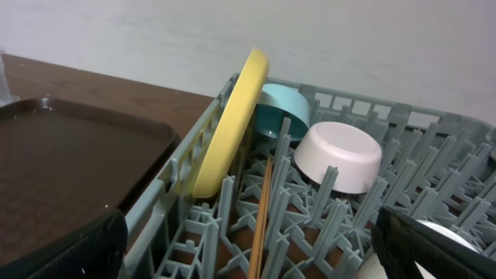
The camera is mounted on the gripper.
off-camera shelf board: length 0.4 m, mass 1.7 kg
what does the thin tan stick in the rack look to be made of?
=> Looks like wood
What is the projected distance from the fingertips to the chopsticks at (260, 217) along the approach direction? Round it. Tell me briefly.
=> 15 centimeters along the approach axis.
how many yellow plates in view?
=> Just one
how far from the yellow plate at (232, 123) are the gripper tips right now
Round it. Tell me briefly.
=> roughly 14 centimeters
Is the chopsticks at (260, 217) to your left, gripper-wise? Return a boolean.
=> false
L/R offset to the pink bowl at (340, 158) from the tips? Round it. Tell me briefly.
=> 11 centimeters to the right, roughly.
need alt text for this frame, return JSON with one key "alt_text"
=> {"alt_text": "Grey dish rack holding colourful dishes, with a dark tray to its left and a pale wall behind"}
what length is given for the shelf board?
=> The shelf board's length is given as 0.4 m.
